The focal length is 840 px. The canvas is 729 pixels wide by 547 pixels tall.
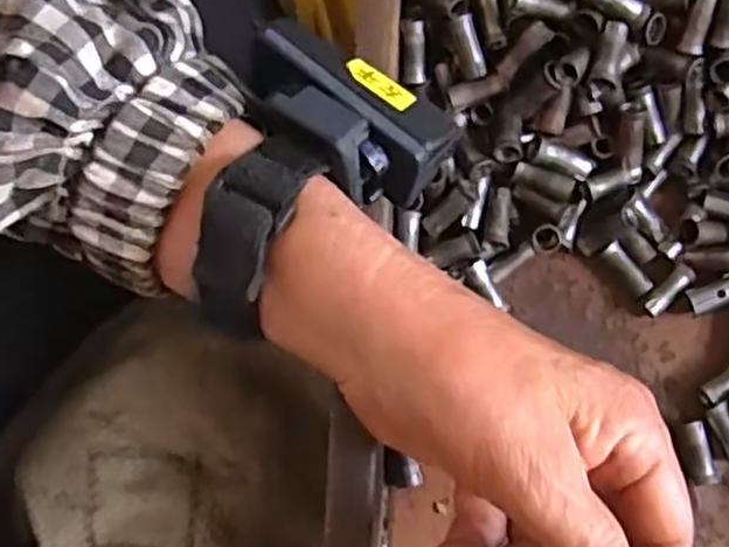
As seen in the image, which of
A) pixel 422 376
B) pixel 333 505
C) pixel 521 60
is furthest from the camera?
pixel 521 60

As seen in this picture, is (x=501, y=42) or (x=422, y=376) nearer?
(x=422, y=376)

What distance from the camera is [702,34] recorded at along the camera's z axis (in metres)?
0.308

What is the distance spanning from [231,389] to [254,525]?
55 mm

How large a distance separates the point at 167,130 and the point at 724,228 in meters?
0.223

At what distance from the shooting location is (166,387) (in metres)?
0.354

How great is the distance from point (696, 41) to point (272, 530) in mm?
255

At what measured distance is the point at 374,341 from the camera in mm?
235

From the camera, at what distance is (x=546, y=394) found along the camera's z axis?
0.225 metres

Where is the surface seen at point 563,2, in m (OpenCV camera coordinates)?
(0.076, -0.102, 0.311)

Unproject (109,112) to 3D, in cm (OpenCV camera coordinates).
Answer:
(-7.4, -4.7, 25.4)

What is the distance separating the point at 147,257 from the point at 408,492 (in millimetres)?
144

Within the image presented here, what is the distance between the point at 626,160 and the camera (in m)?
0.331

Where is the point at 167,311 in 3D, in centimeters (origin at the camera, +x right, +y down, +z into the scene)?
(-8.1, 1.6, 36.0)

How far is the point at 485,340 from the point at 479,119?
0.444 ft

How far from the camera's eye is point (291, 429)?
0.352m

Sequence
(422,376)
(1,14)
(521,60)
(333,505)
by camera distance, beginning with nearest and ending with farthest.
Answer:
(422,376) → (1,14) → (333,505) → (521,60)

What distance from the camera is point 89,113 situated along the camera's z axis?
0.252 m

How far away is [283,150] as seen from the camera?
25.8 centimetres

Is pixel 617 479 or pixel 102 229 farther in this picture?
pixel 102 229

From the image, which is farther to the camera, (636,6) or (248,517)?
(248,517)

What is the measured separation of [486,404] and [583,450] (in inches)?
1.46

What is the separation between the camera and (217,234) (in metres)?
0.246
